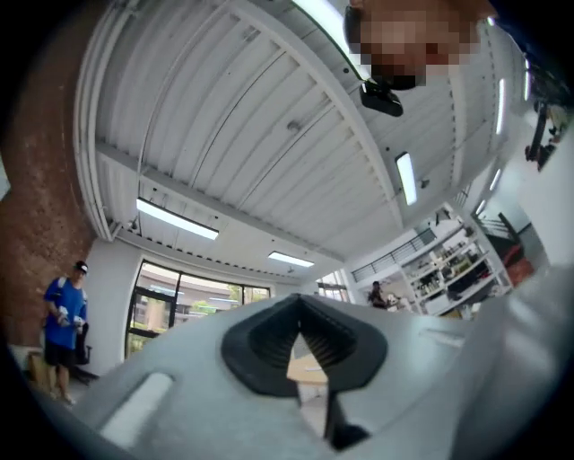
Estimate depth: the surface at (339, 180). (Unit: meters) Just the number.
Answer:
1.662
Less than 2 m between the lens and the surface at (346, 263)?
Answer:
No
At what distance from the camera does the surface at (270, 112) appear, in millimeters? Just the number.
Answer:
966
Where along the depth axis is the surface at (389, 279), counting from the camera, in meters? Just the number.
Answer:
5.956
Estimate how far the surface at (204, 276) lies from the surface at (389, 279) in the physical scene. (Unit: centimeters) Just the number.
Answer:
807.3
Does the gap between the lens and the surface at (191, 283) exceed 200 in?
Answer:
No
